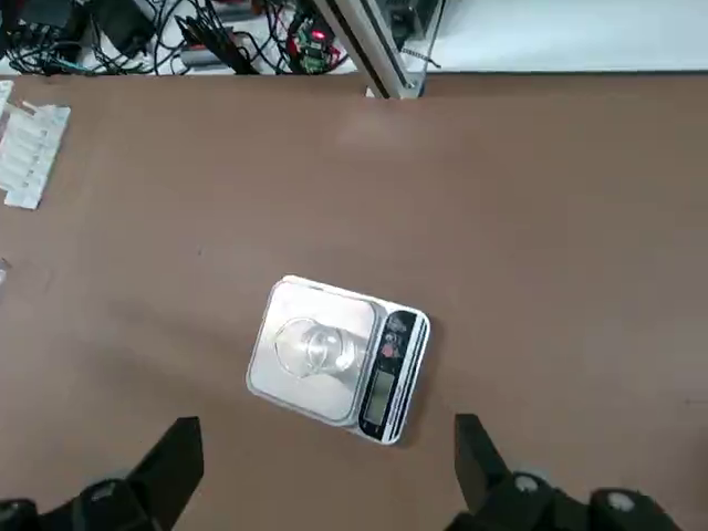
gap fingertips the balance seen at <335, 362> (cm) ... 32.5
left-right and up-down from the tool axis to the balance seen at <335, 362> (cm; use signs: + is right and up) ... -1.5, -8.8
